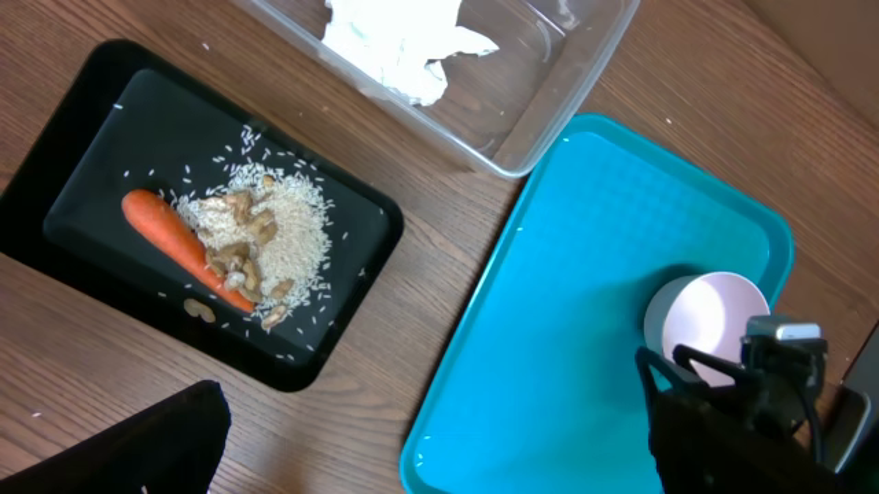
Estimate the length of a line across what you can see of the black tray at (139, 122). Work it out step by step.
Physical span ≈ 19.9 cm
Opposite edges: (138, 318), (259, 120)
Apparent span = √((259 - 138)² + (318 - 120)²) = 232 px
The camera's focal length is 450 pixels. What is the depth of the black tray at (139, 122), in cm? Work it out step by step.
Distance from the camera = focal length · physical span / apparent span = 450 · 19.9 / 232 = 38.6 cm
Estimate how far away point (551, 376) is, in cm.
45.1
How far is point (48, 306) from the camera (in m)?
0.372
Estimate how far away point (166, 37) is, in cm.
37.0
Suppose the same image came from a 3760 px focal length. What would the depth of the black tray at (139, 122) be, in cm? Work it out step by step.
Distance from the camera = focal length · physical span / apparent span = 3760 · 19.9 / 232 = 322.5 cm
